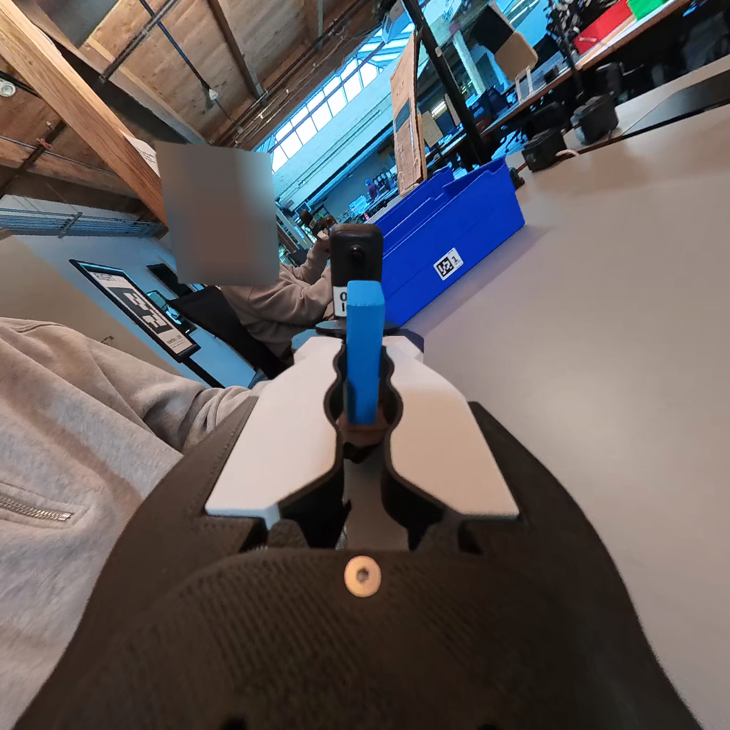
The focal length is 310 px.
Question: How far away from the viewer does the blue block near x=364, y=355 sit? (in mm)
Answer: 127 mm

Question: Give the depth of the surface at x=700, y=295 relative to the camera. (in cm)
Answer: 19.6 cm

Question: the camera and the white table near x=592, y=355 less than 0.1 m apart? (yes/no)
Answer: No

